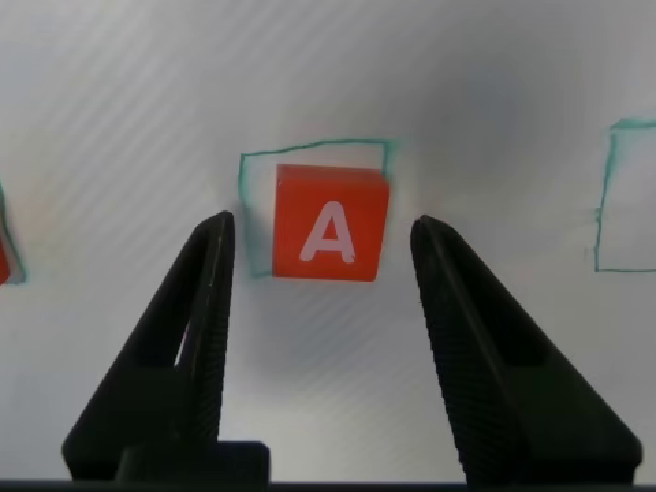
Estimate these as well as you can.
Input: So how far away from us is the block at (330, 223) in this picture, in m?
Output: 0.118 m
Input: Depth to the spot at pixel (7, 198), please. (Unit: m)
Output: 0.120 m
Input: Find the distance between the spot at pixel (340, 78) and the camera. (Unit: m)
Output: 0.119 m
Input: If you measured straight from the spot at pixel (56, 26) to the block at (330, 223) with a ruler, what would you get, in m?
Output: 0.086 m
